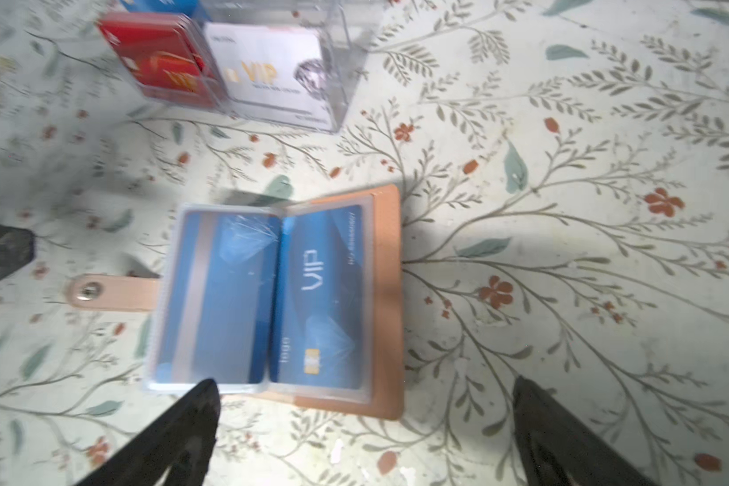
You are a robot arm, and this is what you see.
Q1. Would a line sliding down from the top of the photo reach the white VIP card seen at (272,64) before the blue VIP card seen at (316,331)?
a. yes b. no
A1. a.

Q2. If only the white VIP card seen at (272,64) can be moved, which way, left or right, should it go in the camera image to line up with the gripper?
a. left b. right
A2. b.

